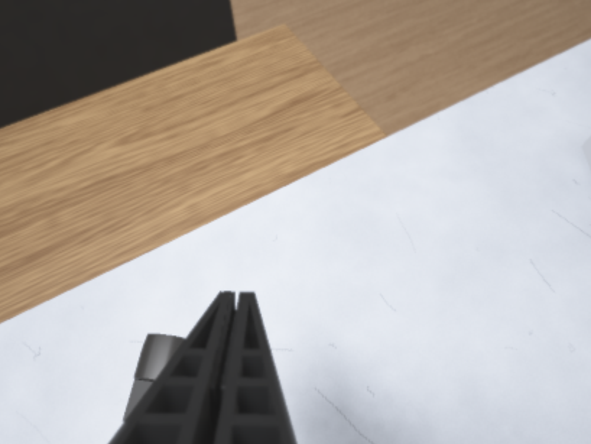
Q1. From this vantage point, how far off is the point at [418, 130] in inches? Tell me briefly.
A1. Its depth is about 9.8 inches.

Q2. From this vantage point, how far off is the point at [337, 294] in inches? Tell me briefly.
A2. Its depth is about 7.7 inches.

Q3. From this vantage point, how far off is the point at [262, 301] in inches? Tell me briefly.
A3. Its depth is about 7.7 inches.

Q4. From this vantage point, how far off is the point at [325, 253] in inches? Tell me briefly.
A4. Its depth is about 8.2 inches.

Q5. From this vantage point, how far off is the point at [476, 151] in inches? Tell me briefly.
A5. Its depth is about 9.4 inches.

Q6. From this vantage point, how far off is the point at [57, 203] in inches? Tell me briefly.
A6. Its depth is about 9.0 inches.

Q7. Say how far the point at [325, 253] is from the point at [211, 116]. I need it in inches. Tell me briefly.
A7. Around 5.1 inches, point to point.

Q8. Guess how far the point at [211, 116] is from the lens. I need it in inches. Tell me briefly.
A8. It's 10.3 inches away.

